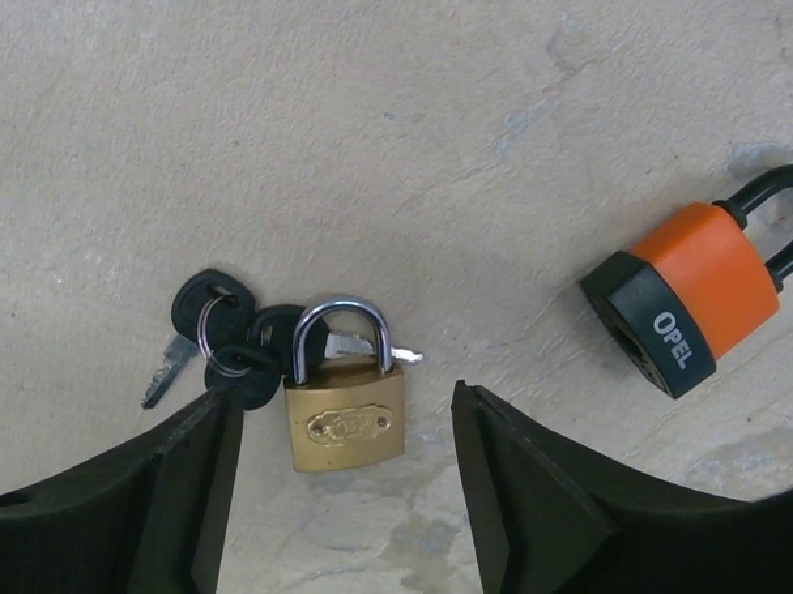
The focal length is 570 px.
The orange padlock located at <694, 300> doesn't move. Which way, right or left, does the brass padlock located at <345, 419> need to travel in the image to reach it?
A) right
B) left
A) right
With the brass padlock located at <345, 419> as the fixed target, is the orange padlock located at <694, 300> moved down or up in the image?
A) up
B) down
B) down
